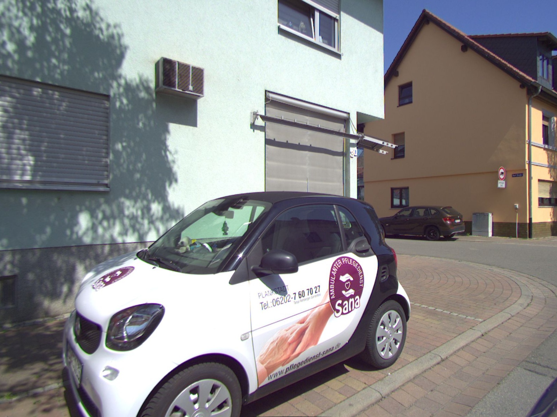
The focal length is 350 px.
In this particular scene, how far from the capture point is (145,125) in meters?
5.21

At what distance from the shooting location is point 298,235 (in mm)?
3599

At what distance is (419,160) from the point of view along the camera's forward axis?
62.5 ft

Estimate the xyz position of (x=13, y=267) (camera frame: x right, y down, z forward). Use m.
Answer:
(-3.12, 0.67, 4.21)

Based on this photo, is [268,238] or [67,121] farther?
[67,121]

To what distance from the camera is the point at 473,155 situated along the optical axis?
16.6 meters

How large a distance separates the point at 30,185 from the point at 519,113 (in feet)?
58.1

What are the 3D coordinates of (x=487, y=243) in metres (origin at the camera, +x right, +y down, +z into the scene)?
(7.83, 1.26, 12.68)

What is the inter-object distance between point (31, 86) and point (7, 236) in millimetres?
1812

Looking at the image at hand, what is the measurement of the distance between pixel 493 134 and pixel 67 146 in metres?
17.2

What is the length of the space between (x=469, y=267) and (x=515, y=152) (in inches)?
401

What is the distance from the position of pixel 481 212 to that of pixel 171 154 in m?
15.5

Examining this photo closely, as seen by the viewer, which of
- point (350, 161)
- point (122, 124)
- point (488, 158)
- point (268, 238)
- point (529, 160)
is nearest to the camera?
point (268, 238)

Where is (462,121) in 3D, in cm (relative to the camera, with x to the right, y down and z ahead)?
(929, -424, 1700)

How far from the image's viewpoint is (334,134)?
7.86 meters

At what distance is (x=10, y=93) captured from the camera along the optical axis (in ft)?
14.1

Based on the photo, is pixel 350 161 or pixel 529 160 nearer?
pixel 350 161

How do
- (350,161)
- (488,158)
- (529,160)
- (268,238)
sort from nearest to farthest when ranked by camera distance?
(268,238) < (350,161) < (529,160) < (488,158)

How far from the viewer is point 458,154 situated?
56.4 feet

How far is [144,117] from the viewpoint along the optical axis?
205 inches

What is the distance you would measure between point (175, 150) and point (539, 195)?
54.7ft

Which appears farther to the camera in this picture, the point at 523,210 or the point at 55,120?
the point at 523,210

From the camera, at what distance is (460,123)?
56.1 feet
